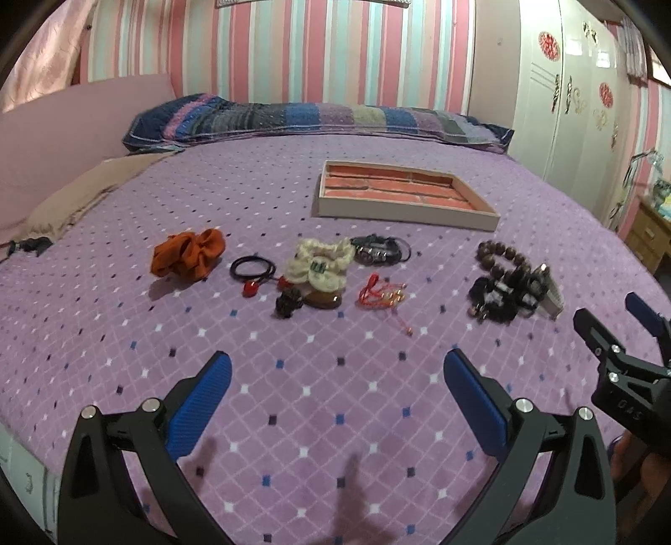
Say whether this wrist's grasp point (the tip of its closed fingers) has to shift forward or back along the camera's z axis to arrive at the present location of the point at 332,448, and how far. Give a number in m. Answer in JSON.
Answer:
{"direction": "forward", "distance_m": 0.028}

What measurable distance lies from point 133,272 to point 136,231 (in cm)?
14.9

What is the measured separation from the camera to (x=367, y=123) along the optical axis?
3.600 ft

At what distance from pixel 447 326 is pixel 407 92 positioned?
1.903 metres

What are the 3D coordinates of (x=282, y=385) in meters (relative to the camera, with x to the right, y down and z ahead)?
(-0.044, 0.089, 0.194)

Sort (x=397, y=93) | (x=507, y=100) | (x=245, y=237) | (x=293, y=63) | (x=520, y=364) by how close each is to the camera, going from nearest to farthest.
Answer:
(x=520, y=364) < (x=245, y=237) < (x=507, y=100) < (x=293, y=63) < (x=397, y=93)

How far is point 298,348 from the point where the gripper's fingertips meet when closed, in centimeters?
10.0

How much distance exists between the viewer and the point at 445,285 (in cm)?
28.7

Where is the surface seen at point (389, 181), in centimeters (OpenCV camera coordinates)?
(12.5, -22.1, 57.3)

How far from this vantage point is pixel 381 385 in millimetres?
195

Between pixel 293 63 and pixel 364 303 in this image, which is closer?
pixel 364 303

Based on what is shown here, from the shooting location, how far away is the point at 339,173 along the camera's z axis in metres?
0.586

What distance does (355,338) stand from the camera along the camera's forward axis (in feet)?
0.748

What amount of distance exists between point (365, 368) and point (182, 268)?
0.723 feet

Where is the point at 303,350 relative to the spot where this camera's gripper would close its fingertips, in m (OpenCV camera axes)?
(-0.028, 0.031, 0.088)

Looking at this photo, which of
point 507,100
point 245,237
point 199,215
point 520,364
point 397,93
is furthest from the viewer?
point 397,93

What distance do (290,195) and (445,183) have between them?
1.295 feet

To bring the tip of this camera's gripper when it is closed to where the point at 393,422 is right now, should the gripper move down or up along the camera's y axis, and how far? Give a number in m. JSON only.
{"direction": "down", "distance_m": 0.079}

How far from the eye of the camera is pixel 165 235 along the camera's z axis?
0.355 m

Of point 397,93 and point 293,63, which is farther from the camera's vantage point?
point 397,93

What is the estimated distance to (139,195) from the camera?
0.522 metres

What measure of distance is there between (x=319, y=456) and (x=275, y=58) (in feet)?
6.658

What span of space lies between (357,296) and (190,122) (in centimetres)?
139.3

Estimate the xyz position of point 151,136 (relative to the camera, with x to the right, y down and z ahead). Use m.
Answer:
(-1.015, -0.762, 0.997)

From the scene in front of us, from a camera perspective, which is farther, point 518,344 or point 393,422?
point 518,344

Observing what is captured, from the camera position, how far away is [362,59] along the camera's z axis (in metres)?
1.330

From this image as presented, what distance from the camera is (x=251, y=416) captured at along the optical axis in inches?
6.77
